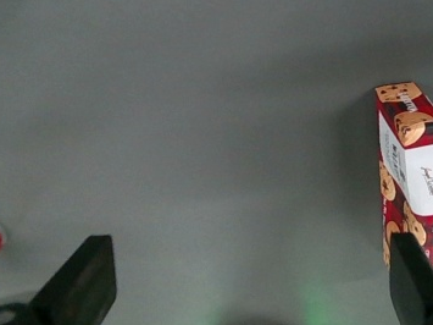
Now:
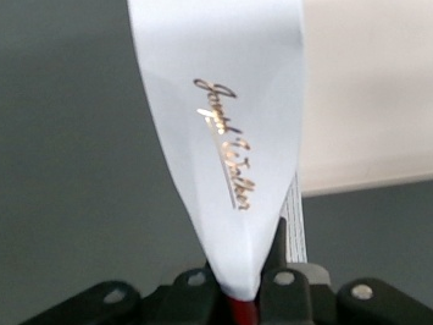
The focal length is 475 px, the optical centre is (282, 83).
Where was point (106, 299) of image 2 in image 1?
on the gripper
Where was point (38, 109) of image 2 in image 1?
[382, 22]
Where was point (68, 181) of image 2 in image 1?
[393, 77]
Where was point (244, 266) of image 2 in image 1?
moved
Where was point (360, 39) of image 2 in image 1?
out of view
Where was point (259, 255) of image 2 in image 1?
moved
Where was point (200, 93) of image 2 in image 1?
out of view
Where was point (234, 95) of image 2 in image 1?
out of view
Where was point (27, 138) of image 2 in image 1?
[370, 44]
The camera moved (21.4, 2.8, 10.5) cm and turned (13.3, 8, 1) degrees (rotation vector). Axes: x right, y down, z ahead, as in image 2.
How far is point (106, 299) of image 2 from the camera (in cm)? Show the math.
Match in image 1: it moves with the camera, so can't triangulate
Depth by eye ≈ 10.6 cm
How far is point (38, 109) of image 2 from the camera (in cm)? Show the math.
Match in image 1: (382, 22)
Lens distortion: small
With the camera's turn undone = (382, 22) rotated by (-13.3, -8, -1) degrees = (314, 132)
Shift in x = 314 - 38 = 276 px
Pixels from centre = 314 - 282 = 32 px
Depth = (focal length · move right - pixels from centre · move ahead) / shift = (475 · 21.4 - 32 · 10.5) / 276 = (10165 - 336) / 276 = 9829 / 276 = 35.6 cm
